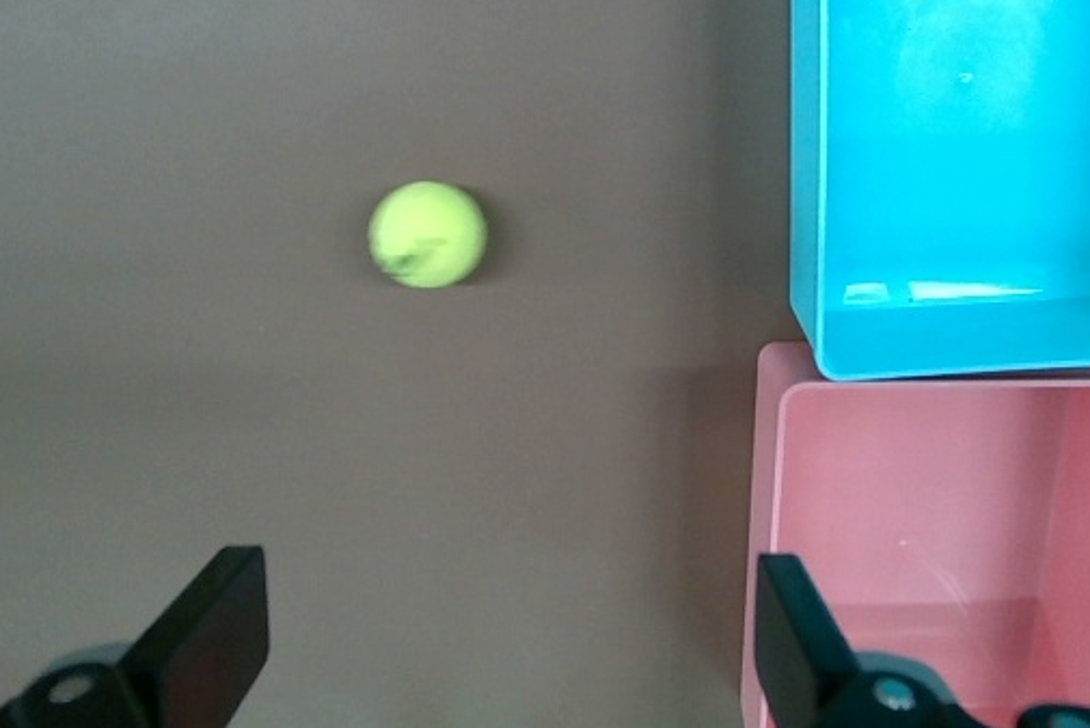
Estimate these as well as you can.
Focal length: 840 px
(1) Can the hand, opened 7 in, get around the ball? Answer yes or no.
Solution: yes
(2) Along the viewing direction, how far away is the ball? Reply in plain English.
Solution: About 19.6 in from the camera.
(3) Let me know the depth of the blue bin. Reply in plain English.
Solution: I'd estimate 18.4 in.
(4) How distant is the blue bin located at [808, 70] from the ball located at [428, 234]? Reply in plain English.
Solution: Somewhere around 9.4 in.
